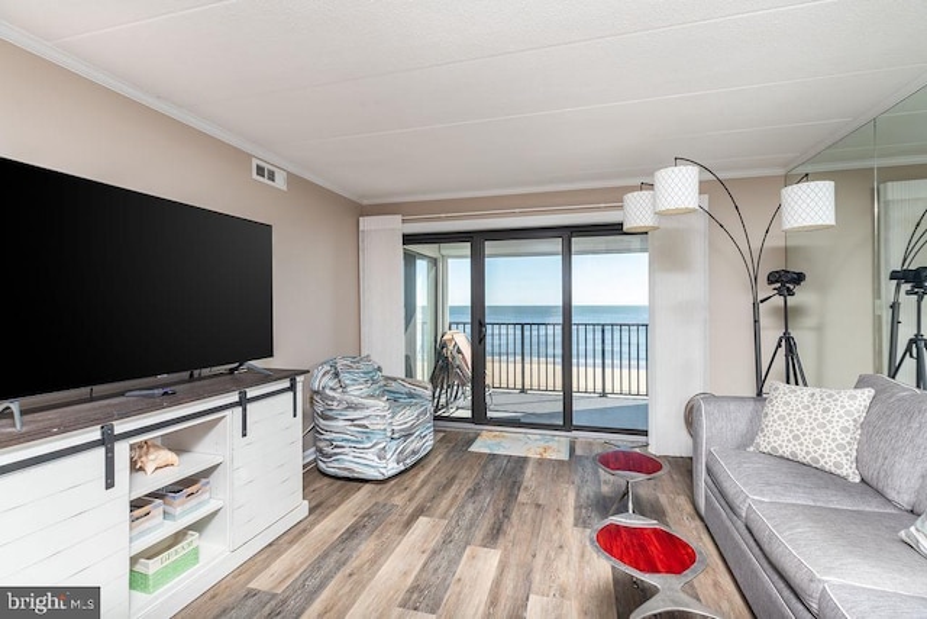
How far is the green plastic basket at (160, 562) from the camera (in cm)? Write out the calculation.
Endpoints: (130, 584), (199, 543)
Actual size ≈ 34.4 cm
Size in the image = √((199 − 130)² + (584 − 543)²) = 80 px
Focal length ≈ 420 px
Distance = focal length × actual size ÷ size in the image = 420 × 34.4 ÷ 80 = 180.6 cm
